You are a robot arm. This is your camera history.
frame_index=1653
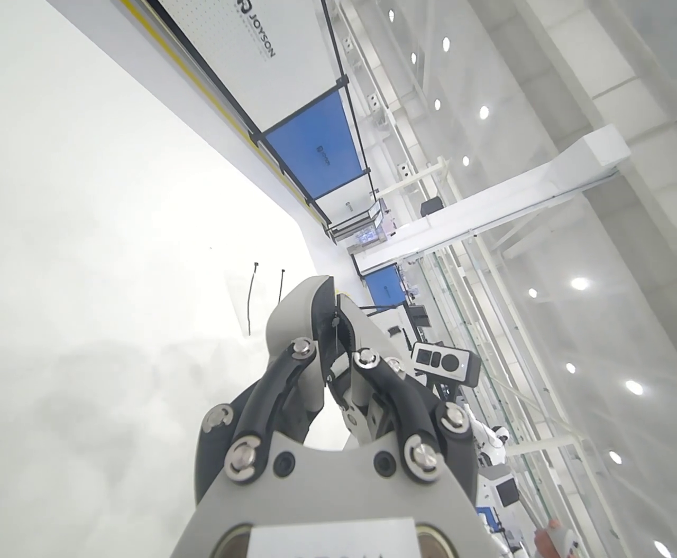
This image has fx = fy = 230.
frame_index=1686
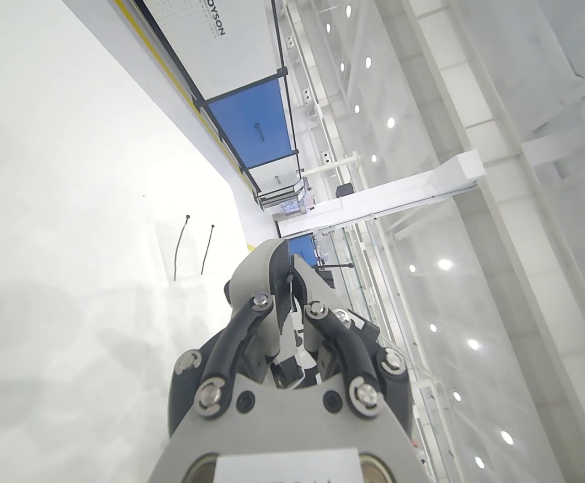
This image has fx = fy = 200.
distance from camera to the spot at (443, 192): 2.88 m
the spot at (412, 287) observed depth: 4.15 m
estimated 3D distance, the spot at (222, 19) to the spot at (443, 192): 3.16 m
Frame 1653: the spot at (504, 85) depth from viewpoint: 3.04 m
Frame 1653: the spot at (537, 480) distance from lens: 3.89 m
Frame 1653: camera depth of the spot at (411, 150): 4.48 m
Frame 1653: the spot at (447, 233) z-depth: 3.17 m
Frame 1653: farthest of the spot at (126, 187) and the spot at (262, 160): The spot at (262, 160)
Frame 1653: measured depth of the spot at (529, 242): 3.47 m
